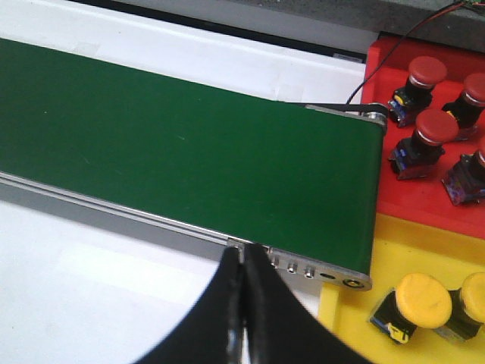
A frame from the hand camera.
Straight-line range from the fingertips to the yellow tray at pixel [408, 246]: 29.6 cm.
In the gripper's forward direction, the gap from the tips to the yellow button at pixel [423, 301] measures 11.6 cm.
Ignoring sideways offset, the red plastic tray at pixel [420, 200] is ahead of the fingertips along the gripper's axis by 25.9 cm.
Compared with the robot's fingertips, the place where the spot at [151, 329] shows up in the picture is lower.
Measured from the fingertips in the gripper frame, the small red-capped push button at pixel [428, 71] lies 18.8 cm to the right, 3.3 cm up and 30.2 cm forward.
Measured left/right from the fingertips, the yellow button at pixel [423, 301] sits 12.3 cm to the right.
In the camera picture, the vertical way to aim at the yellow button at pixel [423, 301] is down.
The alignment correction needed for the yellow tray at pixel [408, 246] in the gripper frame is 15.8 cm to the right and 12.3 cm down.
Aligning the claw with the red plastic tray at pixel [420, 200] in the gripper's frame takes 18.2 cm to the right and 9.3 cm down.
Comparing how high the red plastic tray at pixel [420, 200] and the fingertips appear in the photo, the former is higher.
